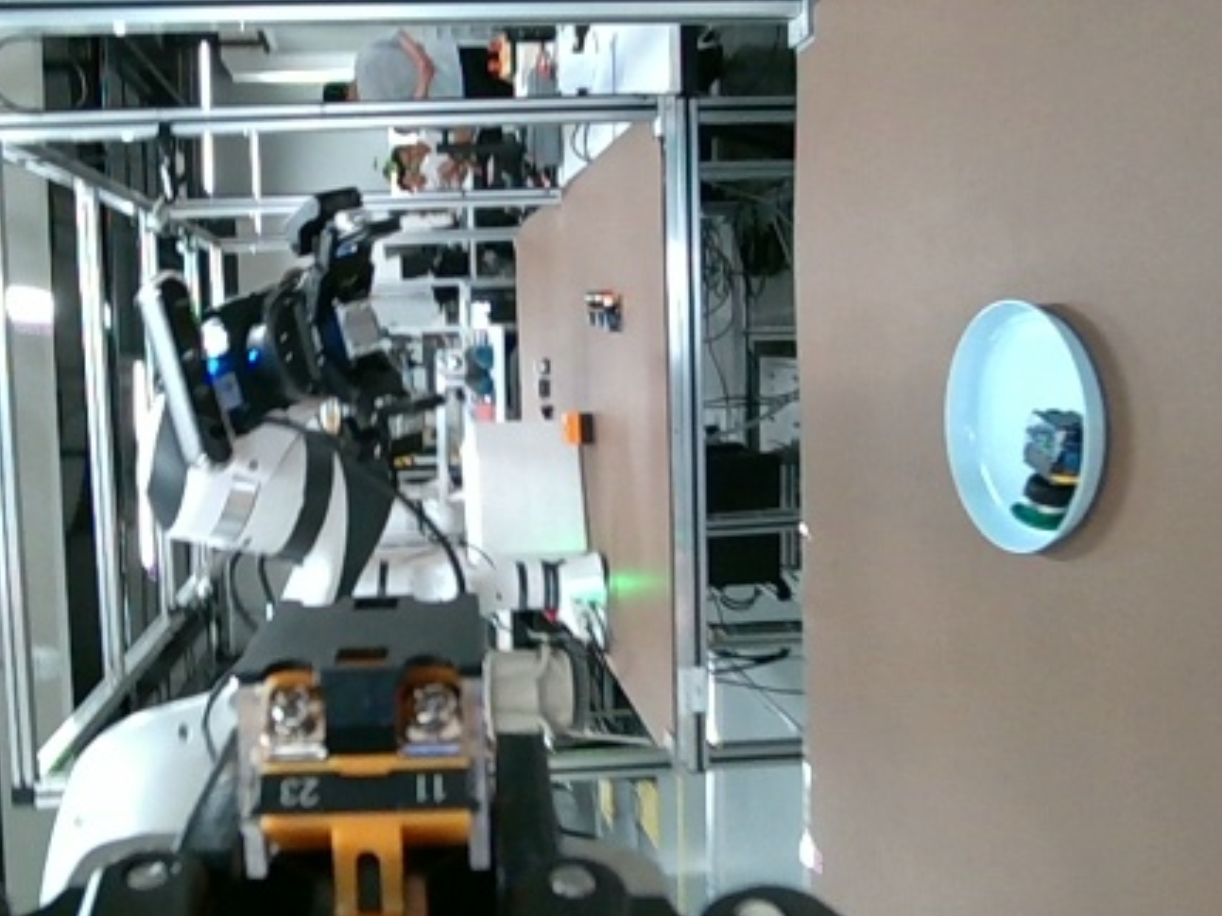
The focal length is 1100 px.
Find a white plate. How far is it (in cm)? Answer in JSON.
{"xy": [1022, 364], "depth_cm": 79.8}
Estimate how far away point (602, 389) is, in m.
2.567
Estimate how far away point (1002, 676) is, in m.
0.859
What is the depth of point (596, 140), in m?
2.607
